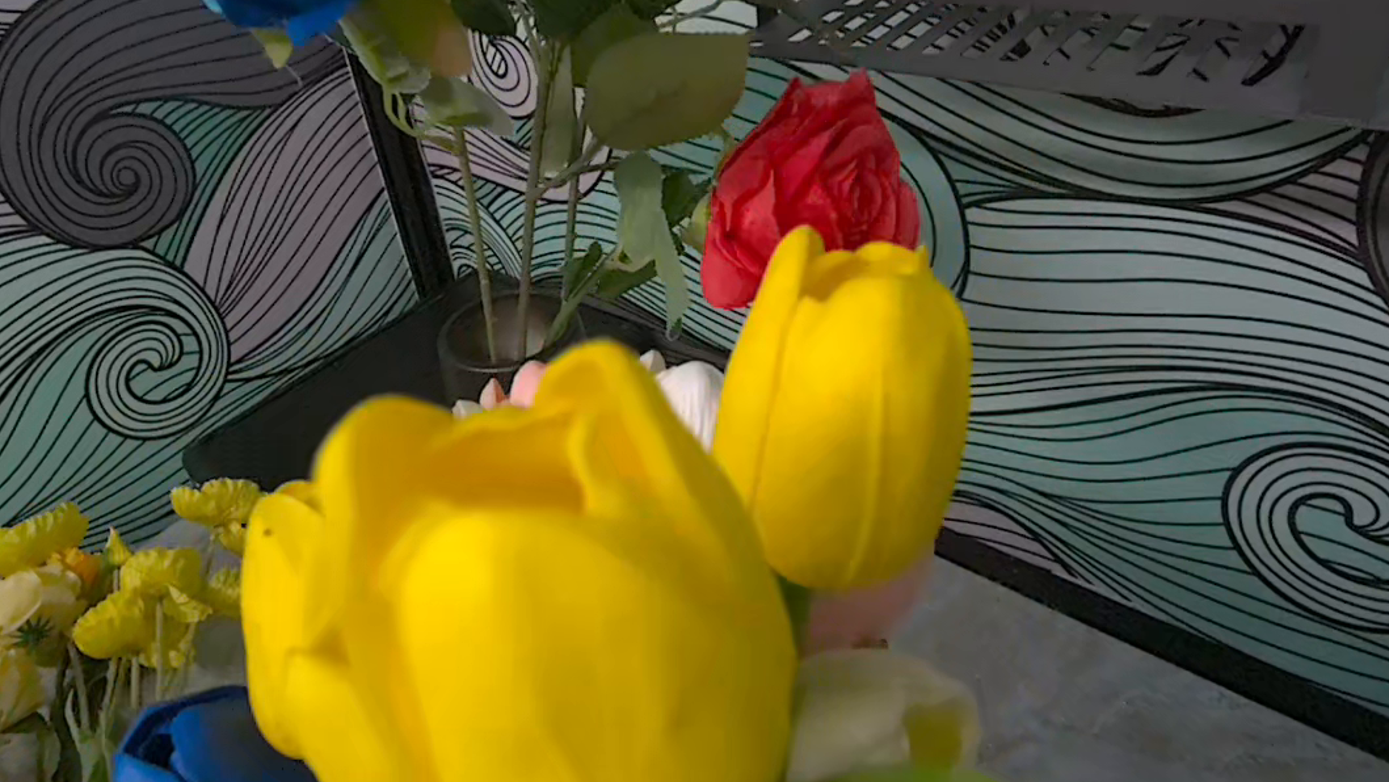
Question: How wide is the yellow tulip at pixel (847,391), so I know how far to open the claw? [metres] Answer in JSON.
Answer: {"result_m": 0.030}

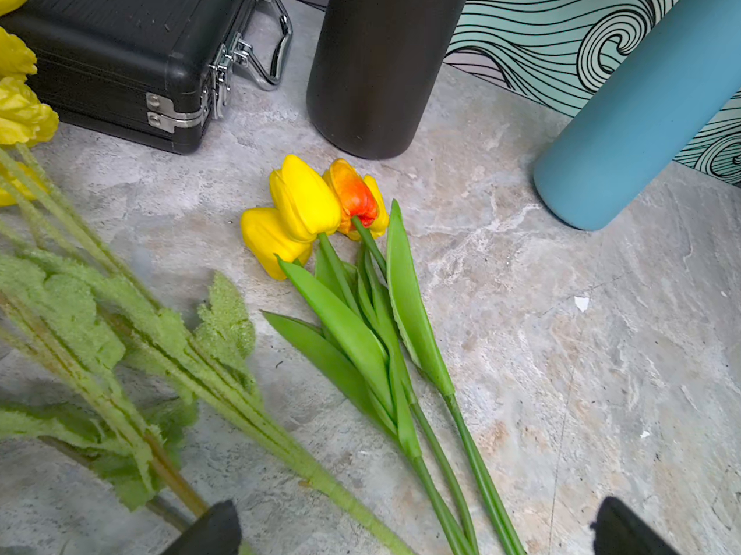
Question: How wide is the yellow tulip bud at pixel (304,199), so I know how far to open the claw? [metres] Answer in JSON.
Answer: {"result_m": 0.032}

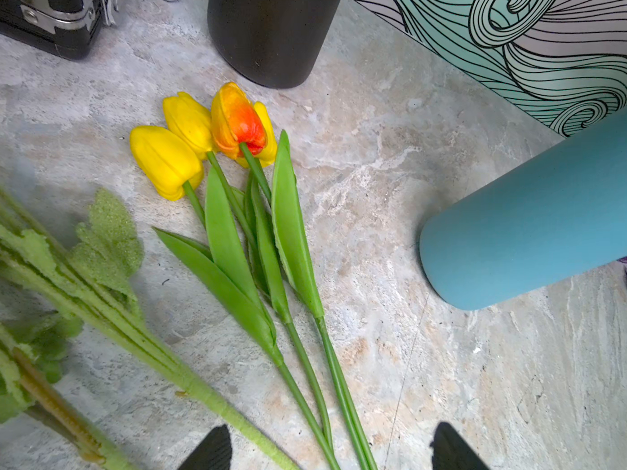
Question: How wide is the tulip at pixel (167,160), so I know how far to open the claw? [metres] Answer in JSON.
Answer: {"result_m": 0.031}

